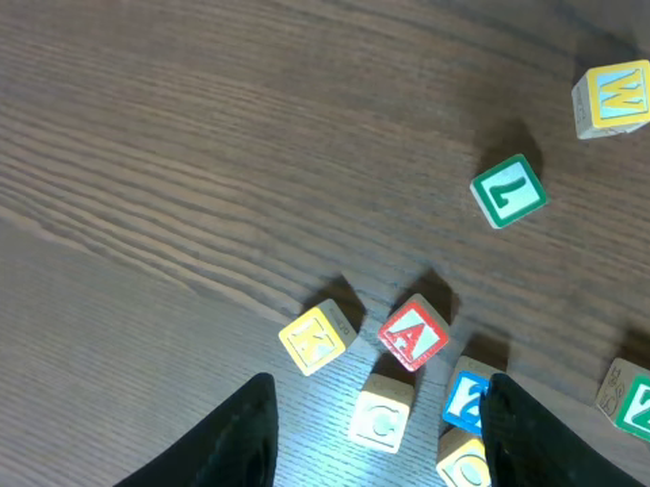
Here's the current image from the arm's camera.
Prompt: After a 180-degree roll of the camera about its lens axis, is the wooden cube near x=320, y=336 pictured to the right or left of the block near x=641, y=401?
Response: Right

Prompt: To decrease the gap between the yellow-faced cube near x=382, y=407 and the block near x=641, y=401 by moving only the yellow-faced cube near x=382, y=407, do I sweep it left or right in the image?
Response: Right

